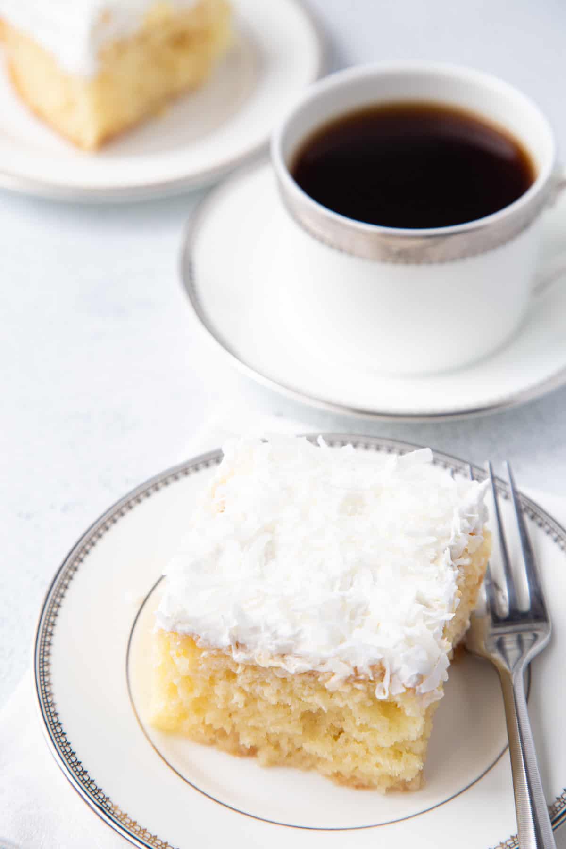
Q1. What is the distance between the camera and the second slice of cake at pixel <320, 608>? Answer in a sentence.
A1. I'd estimate 0.322 m.

Q2. From this vantage point, how far off is the black coffee in cup at pixel <413, 166>? Tell me briefly.
A2. Maybe 0.443 m.

Q3. Measure the black coffee in cup at pixel <413, 166> to the second slice of cake at pixel <320, 608>, straight line. Tell me briefly.
A3. Approximately 0.173 m.

Q4. Estimate the camera's range to the point at <0, 320>. Answer in a sentence.
A4. Its depth is about 0.485 m.

Q5. What distance is the point at <26, 712> from the camera at? Tell me briefly.
A5. Looks like 0.357 m.

